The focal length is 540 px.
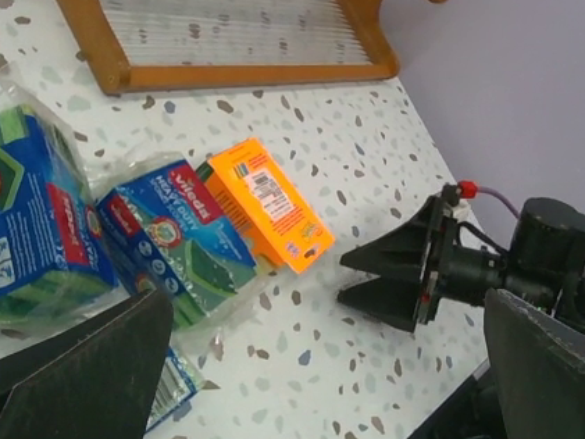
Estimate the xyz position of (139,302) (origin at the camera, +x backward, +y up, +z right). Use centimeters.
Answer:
(-13.4, -2.0, -3.6)

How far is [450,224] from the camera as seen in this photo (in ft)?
1.746

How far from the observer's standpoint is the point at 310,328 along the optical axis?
53.7 cm

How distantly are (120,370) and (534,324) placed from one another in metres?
0.088

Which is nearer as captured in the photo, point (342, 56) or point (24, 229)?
point (24, 229)

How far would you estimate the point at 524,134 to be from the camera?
31.79 inches

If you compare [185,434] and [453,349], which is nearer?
[185,434]

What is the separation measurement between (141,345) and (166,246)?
0.279 m

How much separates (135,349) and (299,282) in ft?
1.414

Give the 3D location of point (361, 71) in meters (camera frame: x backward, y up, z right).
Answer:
(-0.790, 0.218, 0.103)

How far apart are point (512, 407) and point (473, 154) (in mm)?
807

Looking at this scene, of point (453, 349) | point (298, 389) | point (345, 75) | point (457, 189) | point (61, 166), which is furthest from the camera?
point (345, 75)

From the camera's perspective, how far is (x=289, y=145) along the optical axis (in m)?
0.644

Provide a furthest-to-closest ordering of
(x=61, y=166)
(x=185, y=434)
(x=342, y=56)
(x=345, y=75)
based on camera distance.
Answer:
(x=342, y=56), (x=345, y=75), (x=185, y=434), (x=61, y=166)

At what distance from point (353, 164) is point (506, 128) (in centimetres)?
29.2

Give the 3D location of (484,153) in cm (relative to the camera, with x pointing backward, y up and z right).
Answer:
(-85.8, 10.8, 31.4)

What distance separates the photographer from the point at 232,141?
1.932 feet

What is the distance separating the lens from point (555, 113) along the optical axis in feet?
2.527

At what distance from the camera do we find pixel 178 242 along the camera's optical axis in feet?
1.358

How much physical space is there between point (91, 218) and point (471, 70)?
669mm

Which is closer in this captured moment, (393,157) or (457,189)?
(457,189)

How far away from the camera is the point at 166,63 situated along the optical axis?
0.580 metres

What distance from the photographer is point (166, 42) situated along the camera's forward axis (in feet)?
1.940
